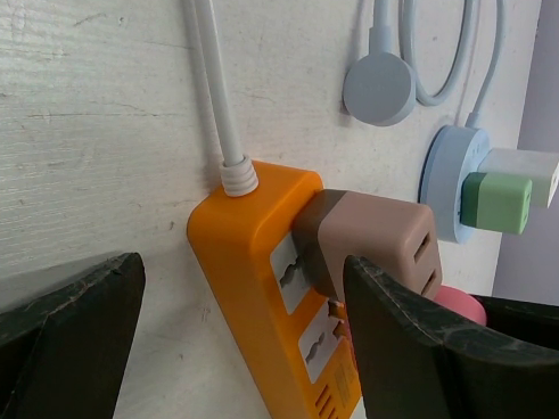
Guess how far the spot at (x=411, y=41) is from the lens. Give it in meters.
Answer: 0.287
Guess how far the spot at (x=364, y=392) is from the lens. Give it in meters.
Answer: 0.120
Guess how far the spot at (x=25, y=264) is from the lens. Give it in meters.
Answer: 0.120
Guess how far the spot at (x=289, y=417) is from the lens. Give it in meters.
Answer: 0.226
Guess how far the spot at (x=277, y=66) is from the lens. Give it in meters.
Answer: 0.193
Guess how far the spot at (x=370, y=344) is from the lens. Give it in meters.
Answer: 0.114
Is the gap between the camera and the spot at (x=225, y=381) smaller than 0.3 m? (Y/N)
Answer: Y
